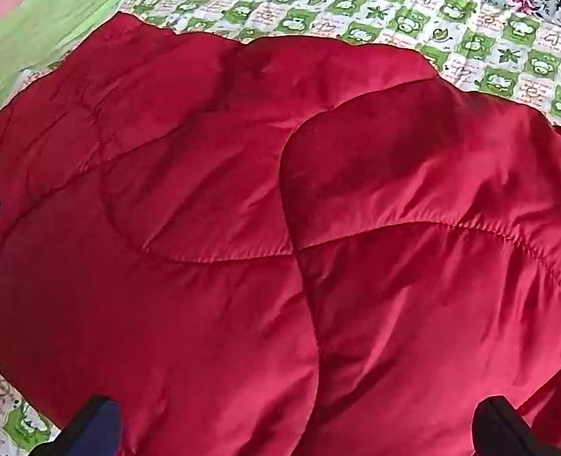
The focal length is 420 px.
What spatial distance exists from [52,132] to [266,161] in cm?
15.8

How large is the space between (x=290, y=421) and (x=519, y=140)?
0.612 ft

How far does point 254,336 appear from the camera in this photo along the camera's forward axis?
0.154 m

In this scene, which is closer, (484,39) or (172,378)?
(172,378)

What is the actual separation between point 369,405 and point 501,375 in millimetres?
53

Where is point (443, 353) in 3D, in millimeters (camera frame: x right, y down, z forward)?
(60, 45, 142)

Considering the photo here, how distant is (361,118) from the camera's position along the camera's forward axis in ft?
0.723

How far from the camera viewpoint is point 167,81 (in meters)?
0.262

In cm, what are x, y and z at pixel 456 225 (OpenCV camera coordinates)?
(7.5, -0.2, 17.0)

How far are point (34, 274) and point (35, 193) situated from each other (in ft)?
0.195

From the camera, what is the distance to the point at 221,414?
0.471ft

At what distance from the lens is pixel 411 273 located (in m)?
0.159

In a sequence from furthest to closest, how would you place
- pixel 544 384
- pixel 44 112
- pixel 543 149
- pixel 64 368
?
pixel 44 112, pixel 543 149, pixel 64 368, pixel 544 384

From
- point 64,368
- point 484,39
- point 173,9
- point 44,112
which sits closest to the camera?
point 64,368

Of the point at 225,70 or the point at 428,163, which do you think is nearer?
the point at 428,163

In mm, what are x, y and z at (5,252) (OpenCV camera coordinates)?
(-159, 10, 207)

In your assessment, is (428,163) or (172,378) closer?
(172,378)

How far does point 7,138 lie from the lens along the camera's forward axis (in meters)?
0.266

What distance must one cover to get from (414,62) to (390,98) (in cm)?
4.4

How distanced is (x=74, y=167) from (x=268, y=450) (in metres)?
0.187

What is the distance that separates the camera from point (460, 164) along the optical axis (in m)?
0.185

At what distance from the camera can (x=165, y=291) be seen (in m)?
0.167

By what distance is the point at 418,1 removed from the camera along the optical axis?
17.20 inches
